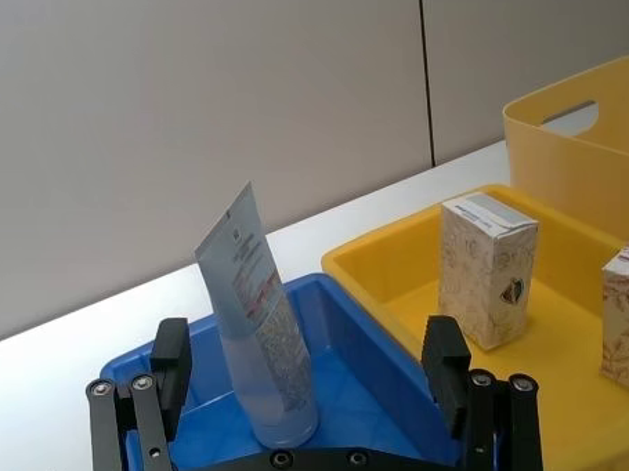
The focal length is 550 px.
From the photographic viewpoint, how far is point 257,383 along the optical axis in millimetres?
303

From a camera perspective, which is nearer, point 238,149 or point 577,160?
point 577,160

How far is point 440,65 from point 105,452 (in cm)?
54.6

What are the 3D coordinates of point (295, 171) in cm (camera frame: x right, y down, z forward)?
(-2.1, -6.5, 56.9)

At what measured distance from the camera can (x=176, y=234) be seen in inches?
21.23

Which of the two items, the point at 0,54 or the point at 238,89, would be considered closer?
the point at 0,54

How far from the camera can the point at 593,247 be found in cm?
37.7

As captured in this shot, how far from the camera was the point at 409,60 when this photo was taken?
22.49 inches

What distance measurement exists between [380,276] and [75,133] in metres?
0.280

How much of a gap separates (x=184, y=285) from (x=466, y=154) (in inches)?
14.51

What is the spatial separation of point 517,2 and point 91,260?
51.4 centimetres

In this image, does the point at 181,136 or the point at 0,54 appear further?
the point at 181,136

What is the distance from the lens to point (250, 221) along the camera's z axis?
28.8 centimetres

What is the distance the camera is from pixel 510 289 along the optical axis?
36.4 cm

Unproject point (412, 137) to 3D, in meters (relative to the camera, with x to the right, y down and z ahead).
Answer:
(0.108, -0.108, 0.616)

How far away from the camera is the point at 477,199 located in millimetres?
375

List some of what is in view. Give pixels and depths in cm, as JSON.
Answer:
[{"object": "pale blue tube", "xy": [259, 330], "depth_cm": 28.7}]

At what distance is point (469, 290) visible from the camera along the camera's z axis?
1.245 ft
